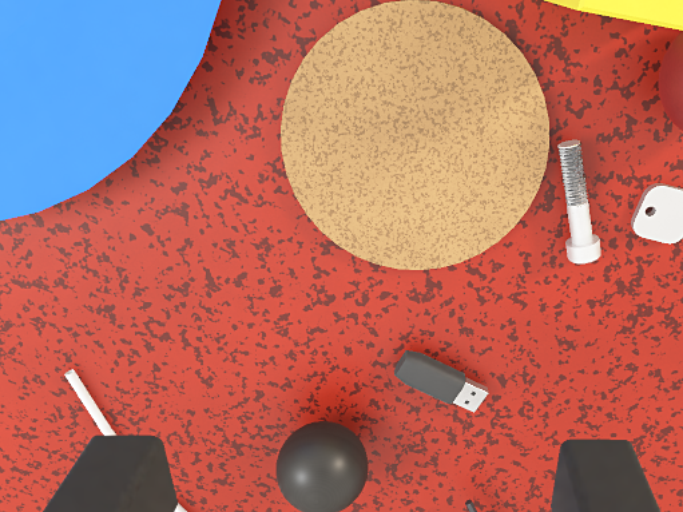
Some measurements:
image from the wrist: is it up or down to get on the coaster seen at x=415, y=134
Up
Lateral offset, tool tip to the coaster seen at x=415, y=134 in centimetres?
Right 0.8 cm
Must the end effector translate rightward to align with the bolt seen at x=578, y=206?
Yes
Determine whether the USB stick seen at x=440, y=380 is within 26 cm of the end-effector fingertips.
Yes
